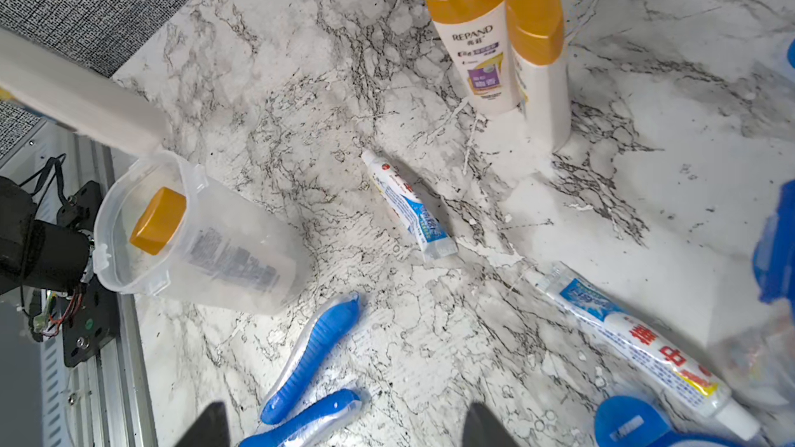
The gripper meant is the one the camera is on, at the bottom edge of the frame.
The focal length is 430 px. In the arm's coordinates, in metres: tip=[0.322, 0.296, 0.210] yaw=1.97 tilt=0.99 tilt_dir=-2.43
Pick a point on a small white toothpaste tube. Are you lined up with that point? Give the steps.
Small white toothpaste tube: pixel (635, 340)
Where the gripper would land if lowered straight down: (489, 419)
Error right in the image ≈ 0.081 m
Error up in the image ≈ 0.036 m
Image right, in the arm's axes = (cos(yaw), sin(yaw)) = (cos(1.97), sin(1.97)) = (-0.389, 0.921)
Image up, in the arm's axes = (-sin(yaw), cos(yaw)) = (-0.921, -0.389)
Move = error right × image right + error up × image up = 0.081 × (-0.389, 0.921) + 0.036 × (-0.921, -0.389) = (-0.065, 0.061) m
Target = tip + move = (0.322, 0.296) + (-0.065, 0.061) = (0.257, 0.357) m
Distance to move = √((-0.065)² + 0.061²) = 0.089 m
Lined up (within 0.02 m)? 0.089 ≥ 0.02, so no
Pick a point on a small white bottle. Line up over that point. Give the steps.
Small white bottle: pixel (534, 1)
Where the gripper would land if lowered straight down: (489, 419)
Error right in the image ≈ 0.062 m
Error up in the image ≈ 0.167 m
Image right, in the arm's axes = (cos(yaw), sin(yaw)) = (cos(1.97), sin(1.97)) = (-0.389, 0.921)
Image up, in the arm's axes = (-sin(yaw), cos(yaw)) = (-0.921, -0.389)
Move = error right × image right + error up × image up = 0.062 × (-0.389, 0.921) + 0.167 × (-0.921, -0.389) = (-0.178, -0.008) m
Target = tip + move = (0.322, 0.296) + (-0.178, -0.008) = (0.144, 0.288) m
Distance to move = √((-0.178)² + (-0.008)²) = 0.178 m
Lined up already (within 0.02 m)? 0.178 ≥ 0.02, so no
